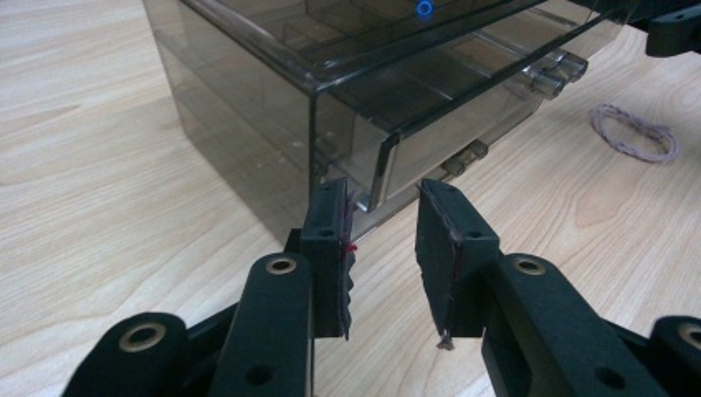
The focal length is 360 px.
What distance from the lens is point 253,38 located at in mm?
116

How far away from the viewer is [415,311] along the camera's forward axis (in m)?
0.173

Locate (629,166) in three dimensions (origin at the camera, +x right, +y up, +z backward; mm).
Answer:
(206, 24, -264)

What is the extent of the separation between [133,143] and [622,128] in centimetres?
36.9

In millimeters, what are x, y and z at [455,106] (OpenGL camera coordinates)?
(37, 32, -125)

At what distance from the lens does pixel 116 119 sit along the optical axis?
0.772 feet

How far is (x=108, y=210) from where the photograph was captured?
190mm

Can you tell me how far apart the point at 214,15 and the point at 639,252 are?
255mm

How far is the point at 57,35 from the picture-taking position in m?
0.291

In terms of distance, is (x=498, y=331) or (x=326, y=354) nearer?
(x=498, y=331)

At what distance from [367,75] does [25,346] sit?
0.172 m

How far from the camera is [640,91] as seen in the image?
0.337 m

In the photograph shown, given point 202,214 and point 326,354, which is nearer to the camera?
point 326,354

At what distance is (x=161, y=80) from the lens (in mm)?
268

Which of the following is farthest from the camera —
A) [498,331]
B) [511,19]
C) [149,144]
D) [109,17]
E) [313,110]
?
[109,17]

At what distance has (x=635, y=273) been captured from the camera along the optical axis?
0.201m

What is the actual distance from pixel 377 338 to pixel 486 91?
0.115 metres
